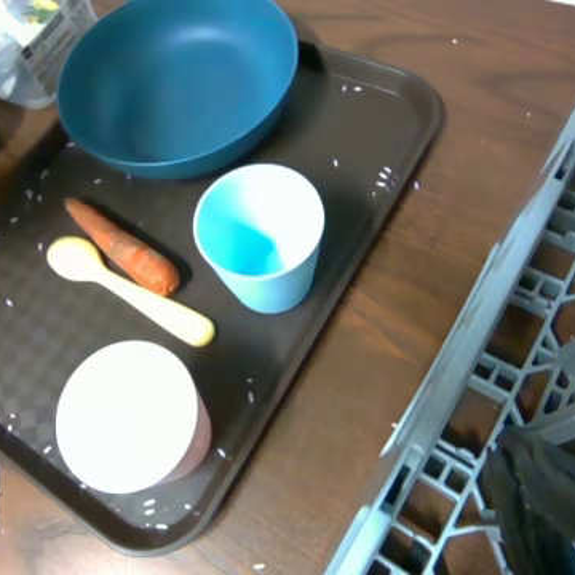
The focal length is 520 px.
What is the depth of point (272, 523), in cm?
31.3
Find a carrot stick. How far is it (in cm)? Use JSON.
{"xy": [136, 257], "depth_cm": 37.3}
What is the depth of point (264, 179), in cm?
31.6
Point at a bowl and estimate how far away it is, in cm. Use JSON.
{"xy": [179, 69], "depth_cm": 47.0}
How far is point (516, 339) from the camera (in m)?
0.322
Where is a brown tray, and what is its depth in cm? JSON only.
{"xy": [2, 326], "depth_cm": 39.9}
